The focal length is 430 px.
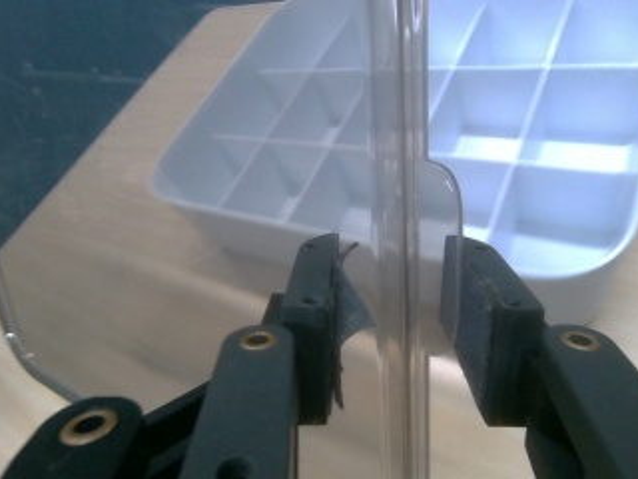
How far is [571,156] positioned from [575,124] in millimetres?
21

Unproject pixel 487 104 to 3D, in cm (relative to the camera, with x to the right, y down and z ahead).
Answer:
(11.9, -9.5, 29.6)

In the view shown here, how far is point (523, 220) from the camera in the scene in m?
0.254

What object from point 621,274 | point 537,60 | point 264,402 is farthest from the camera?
point 537,60

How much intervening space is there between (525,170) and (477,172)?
35 mm

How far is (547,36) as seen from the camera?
298 millimetres

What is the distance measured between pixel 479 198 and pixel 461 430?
13.4cm

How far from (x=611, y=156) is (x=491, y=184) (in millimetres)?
88

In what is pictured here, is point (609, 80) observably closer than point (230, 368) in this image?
No

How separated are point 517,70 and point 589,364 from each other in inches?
9.97

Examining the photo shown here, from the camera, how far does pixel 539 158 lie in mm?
281

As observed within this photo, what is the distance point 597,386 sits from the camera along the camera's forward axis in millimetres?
57

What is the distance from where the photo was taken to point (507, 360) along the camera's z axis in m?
0.073

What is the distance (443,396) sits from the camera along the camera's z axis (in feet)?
0.790

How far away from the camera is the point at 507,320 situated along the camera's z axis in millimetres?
72

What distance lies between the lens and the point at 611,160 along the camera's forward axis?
0.260 meters

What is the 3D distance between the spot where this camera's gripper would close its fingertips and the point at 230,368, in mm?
57

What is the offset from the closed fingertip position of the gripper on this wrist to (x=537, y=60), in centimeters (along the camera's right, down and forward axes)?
(14.5, -14.0, 19.8)

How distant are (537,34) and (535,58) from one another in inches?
0.65

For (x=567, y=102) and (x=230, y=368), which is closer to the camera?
(x=230, y=368)

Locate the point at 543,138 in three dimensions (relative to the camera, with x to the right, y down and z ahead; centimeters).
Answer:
(15.3, -6.9, 28.4)

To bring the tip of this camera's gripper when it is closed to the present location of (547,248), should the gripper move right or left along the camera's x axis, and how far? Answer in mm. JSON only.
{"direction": "right", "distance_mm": 119}

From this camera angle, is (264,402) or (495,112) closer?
(264,402)

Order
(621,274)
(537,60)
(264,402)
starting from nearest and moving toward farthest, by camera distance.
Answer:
(264,402) → (621,274) → (537,60)

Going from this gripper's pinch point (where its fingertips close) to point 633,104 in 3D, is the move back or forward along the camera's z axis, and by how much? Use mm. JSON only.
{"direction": "forward", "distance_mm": 128}

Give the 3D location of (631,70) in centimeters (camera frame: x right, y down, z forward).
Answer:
(17.2, -9.3, 22.5)

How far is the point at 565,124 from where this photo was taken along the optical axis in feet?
0.895
